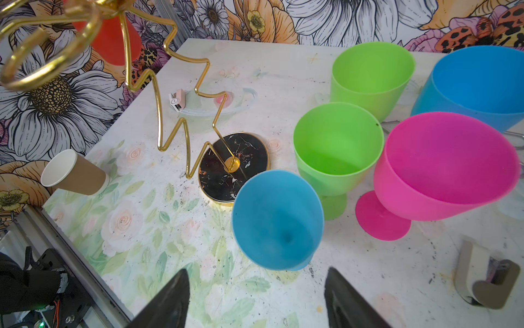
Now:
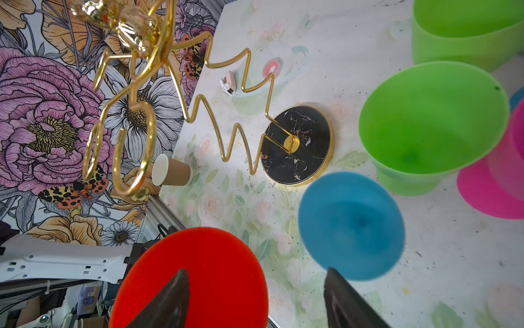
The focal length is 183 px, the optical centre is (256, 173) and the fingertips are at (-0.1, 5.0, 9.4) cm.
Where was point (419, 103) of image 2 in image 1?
[333, 135]
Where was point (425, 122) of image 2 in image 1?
[336, 153]
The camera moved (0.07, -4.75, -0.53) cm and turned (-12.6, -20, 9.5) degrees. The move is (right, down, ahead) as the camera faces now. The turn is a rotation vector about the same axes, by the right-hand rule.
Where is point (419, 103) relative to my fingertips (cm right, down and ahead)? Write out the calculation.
Match in image 1: (333, 135)
Lens distortion: small
Without the rotation = (333, 135) rotated by (12.6, 20, -9.5) degrees = (424, 49)
Shift in y = 49 - 103 = -54 px
Pixels from centre = 49 - 173 = -124 px
Depth = (focal length · move down - pixels from centre · move ahead) / shift = (183 · (-4.75) - (-124) · (-0.53)) / (-54) = (-869.25 - 65.72) / (-54) = -934.97 / (-54) = 17.3 cm
Right of the camera ≈ 15.3 cm
Down from the camera ≈ -6.2 cm
Offset = (right, down, depth) - fingertips = (15.3, -6.2, 17.3) - (-0.1, 5.0, 9.4) = (15.4, -11.2, 7.9) cm
Between the fingers? no
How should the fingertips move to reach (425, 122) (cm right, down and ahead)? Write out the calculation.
Match in image 1: (336, 153)
Lens distortion: small
Without the rotation = (336, 153) rotated by (12.6, 20, -9.5) degrees = (430, 74)
Shift in y = 74 - 122 = -48 px
Pixels from centre = 74 - 173 = -99 px
Depth = (focal length · move down - pixels from centre · move ahead) / shift = (183 · (-4.75) - (-99) · (-0.53)) / (-48) = (-869.25 - 52.47) / (-48) = -921.72 / (-48) = 19.2 cm
Right of the camera ≈ 17.6 cm
Down from the camera ≈ -5.0 cm
Offset = (right, down, depth) - fingertips = (17.6, -5.0, 19.2) - (-0.1, 5.0, 9.4) = (17.7, -10.0, 9.8) cm
Between the fingers? no
